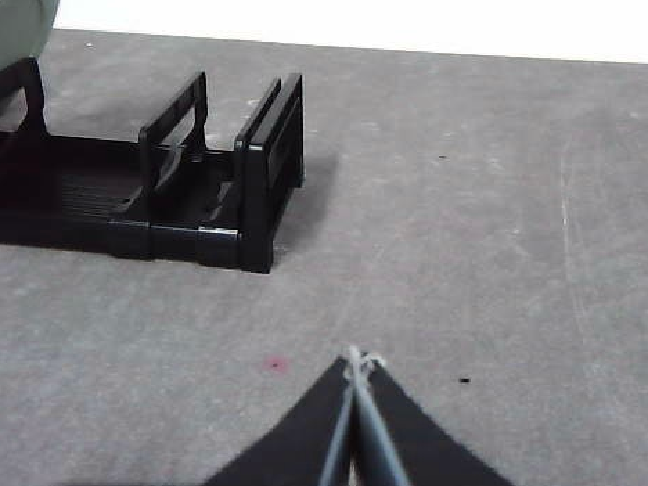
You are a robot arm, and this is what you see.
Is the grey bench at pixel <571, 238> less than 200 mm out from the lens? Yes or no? no
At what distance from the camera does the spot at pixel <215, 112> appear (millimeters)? 550 mm
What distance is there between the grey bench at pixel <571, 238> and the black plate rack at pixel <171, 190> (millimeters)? 252 mm
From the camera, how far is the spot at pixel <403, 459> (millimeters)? 86 mm
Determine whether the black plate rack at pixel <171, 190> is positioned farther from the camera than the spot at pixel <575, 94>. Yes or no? no
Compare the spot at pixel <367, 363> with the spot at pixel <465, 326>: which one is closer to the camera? the spot at pixel <367, 363>
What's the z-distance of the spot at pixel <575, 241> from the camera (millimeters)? 384 mm
